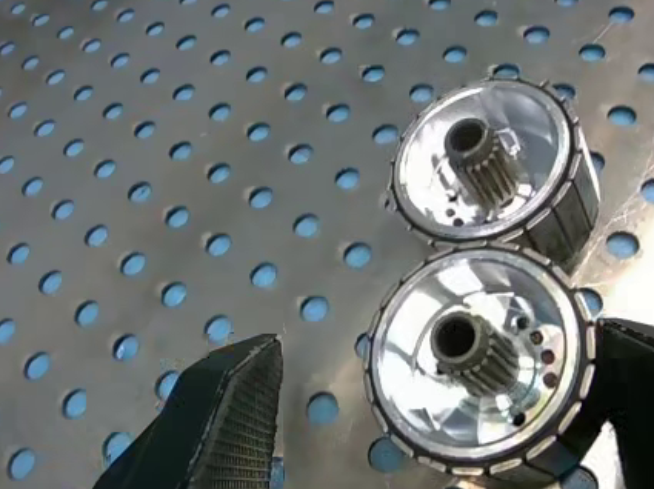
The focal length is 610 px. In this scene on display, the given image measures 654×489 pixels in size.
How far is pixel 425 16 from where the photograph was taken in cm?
16.8

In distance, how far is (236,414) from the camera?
0.08 meters

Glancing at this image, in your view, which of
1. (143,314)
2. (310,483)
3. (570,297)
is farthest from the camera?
(143,314)

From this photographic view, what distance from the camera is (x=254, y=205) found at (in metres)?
0.15

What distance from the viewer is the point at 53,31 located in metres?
0.22

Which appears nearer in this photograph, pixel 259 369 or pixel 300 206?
pixel 259 369

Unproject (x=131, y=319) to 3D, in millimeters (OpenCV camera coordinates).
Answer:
(-45, 17, 144)

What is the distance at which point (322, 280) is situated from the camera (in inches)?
5.28

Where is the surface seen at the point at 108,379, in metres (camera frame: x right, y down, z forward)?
(-0.048, 0.030, 0.138)

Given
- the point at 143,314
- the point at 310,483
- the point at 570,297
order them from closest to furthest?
the point at 570,297 → the point at 310,483 → the point at 143,314

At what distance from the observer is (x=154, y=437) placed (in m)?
0.07

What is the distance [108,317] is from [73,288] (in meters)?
0.02

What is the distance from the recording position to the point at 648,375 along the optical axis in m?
0.09

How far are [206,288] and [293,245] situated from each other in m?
0.02

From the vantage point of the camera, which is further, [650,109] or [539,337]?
[650,109]

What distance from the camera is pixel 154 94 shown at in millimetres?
186

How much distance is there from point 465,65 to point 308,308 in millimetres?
75

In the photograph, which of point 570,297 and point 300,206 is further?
point 300,206

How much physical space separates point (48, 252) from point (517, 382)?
128 mm

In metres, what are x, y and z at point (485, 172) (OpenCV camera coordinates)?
(0.028, -0.012, 0.104)

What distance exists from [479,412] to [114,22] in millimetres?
186

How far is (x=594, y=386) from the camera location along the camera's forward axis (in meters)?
0.10

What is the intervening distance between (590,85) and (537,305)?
0.07 m
